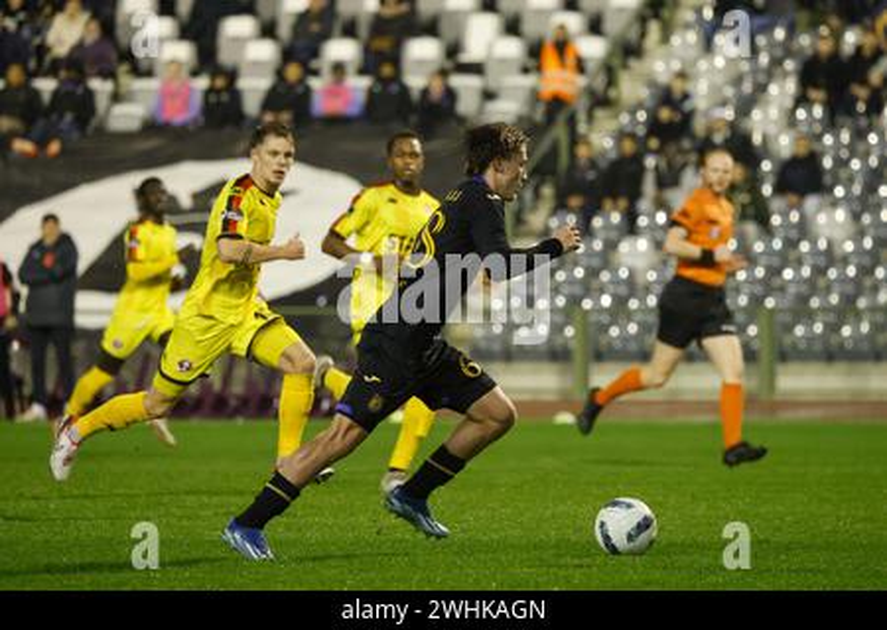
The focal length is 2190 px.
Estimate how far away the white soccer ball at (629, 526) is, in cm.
1072.7
